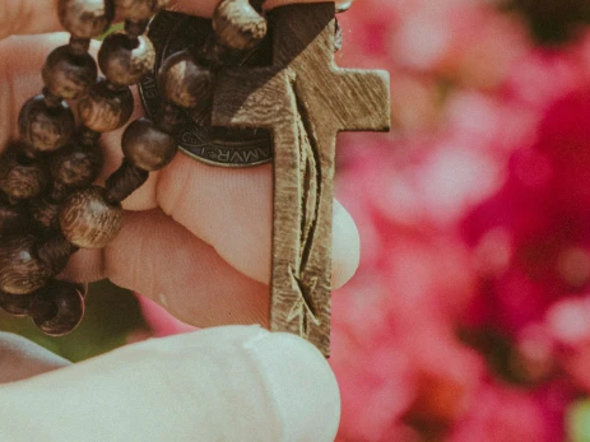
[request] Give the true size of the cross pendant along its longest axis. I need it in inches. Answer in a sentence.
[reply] I make the cross pendant about 1.7 inches.
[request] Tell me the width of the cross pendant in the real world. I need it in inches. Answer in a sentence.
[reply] I'd put it at 0.9 inches.
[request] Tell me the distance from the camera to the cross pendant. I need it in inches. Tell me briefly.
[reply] Somewhere near 7.0 inches.
